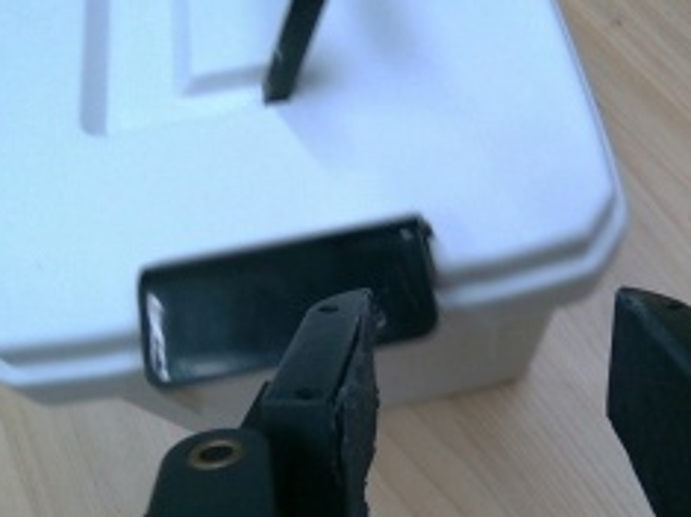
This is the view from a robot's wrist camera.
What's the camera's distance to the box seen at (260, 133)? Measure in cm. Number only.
18.4

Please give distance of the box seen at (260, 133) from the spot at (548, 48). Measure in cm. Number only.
8.6

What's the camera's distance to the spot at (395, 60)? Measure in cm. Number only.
18.9

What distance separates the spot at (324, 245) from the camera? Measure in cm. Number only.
16.1

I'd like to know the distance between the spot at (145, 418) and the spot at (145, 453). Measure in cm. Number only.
1.6

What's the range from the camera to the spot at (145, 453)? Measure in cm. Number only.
29.5

